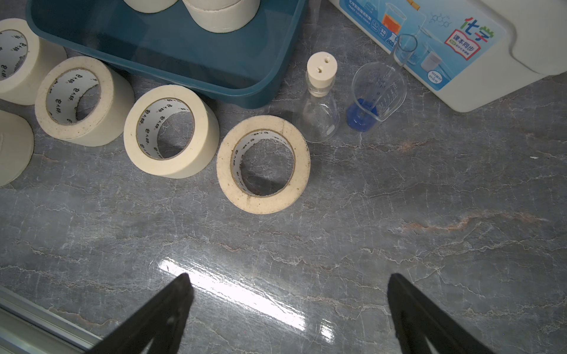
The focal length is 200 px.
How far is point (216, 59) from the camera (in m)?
0.309
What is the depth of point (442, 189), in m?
0.262
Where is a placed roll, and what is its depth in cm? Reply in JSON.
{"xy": [258, 128], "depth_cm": 25.5}
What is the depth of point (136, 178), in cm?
29.4
